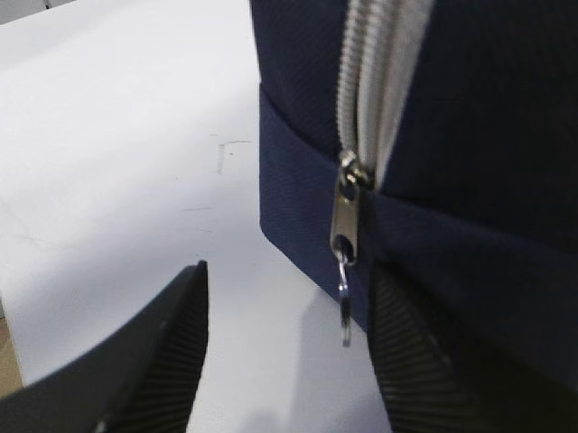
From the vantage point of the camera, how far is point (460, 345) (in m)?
0.079

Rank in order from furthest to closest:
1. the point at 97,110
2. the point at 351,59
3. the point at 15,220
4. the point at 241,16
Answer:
the point at 241,16
the point at 97,110
the point at 15,220
the point at 351,59

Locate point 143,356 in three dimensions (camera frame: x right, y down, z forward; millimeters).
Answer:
(-25, 27, 75)

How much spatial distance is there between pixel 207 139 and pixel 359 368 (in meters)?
0.196

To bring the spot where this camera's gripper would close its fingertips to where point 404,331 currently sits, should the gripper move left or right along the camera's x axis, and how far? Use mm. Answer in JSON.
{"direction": "right", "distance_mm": 24}

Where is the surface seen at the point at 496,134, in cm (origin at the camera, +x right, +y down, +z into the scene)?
(3.6, -1.1, 7.7)

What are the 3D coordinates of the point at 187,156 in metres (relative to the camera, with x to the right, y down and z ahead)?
(-0.070, -0.029, 0.300)

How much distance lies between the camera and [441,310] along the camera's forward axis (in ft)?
0.303

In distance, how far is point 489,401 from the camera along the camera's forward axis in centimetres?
6.2

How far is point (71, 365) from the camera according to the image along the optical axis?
0.240ft

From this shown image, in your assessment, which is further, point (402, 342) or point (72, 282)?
point (72, 282)

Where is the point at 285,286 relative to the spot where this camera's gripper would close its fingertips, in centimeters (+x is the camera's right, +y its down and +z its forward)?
(-0.1, 1.5, 8.6)

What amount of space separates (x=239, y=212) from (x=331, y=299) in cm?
8.0

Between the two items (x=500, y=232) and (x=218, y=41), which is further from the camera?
(x=218, y=41)

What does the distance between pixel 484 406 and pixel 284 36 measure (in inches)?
3.31

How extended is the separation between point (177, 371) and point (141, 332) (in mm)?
14

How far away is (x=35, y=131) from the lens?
35.7 centimetres

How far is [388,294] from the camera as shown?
101 mm

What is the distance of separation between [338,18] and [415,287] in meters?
0.061

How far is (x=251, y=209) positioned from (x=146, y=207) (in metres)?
0.066

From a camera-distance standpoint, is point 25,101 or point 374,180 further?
point 25,101

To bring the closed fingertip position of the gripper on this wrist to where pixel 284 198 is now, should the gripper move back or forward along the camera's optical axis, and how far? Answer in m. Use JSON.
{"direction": "forward", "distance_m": 0.033}

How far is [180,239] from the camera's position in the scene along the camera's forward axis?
0.792 feet

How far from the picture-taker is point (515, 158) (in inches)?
3.11

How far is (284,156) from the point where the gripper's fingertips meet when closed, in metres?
0.041

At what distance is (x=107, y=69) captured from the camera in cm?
42.7

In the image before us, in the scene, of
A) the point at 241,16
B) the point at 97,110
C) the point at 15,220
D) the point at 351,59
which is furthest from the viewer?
the point at 241,16
